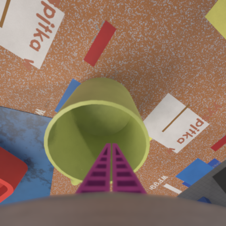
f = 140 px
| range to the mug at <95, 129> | 20.5 cm |
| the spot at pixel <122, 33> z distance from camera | 15.6 cm |
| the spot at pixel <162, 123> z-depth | 20.9 cm |
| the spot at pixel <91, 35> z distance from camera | 15.6 cm |
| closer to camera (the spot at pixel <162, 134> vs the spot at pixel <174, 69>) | the spot at pixel <174, 69> |
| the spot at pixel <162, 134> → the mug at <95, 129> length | 10.5 cm |
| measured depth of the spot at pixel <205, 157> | 24.1 cm |
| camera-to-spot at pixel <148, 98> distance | 19.1 cm |
